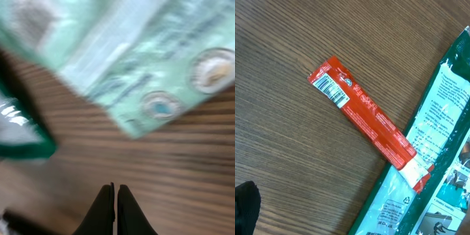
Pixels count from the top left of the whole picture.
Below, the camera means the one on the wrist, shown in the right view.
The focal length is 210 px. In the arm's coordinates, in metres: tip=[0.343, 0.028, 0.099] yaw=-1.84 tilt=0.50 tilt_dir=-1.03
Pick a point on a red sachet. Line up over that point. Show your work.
Red sachet: at (369, 121)
Where the gripper would land: (326, 142)
Offset right in the image ≈ 0.038 m
Offset up in the image ≈ 0.021 m
Image right, in the arm's axes = (cos(yaw), sin(yaw)) = (cos(-1.84), sin(-1.84)) = (-0.266, -0.964)
Image up, in the arm's axes = (-sin(yaw), cos(yaw)) = (0.964, -0.266)
Move = offset right × image right + offset up × image up = 0.038 × (-0.266, -0.964) + 0.021 × (0.964, -0.266) = (0.010, -0.042) m
Goal = tip + move = (0.343, 0.028) + (0.010, -0.042) = (0.353, -0.014) m
Distance to move = √(0.010² + (-0.042)²) = 0.043 m
Lined up before moving (within 0.02 m)? 0.043 ≥ 0.02, so no
